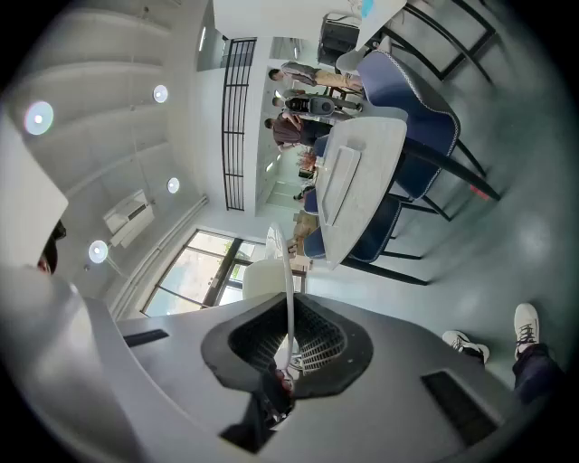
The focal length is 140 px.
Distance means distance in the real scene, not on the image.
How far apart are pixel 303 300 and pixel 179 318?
0.078 metres

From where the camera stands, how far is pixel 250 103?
2993mm

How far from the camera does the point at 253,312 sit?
2.85 inches

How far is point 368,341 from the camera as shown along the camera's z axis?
0.150ft

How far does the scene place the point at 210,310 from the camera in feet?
0.223

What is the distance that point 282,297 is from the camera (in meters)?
0.094

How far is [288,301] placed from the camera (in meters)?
0.095

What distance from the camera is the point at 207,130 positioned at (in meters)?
3.295

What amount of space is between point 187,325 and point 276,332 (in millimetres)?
60

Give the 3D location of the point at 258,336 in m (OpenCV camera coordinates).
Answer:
(-0.020, 0.066, 0.069)

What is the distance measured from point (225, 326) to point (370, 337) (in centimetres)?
7.0

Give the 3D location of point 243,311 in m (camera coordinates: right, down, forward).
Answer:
(-0.029, 0.051, 0.072)

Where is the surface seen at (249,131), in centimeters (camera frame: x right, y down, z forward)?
(-127.7, -287.6, 352.7)

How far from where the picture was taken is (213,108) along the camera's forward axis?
2.897 m

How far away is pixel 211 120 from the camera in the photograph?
3116 mm
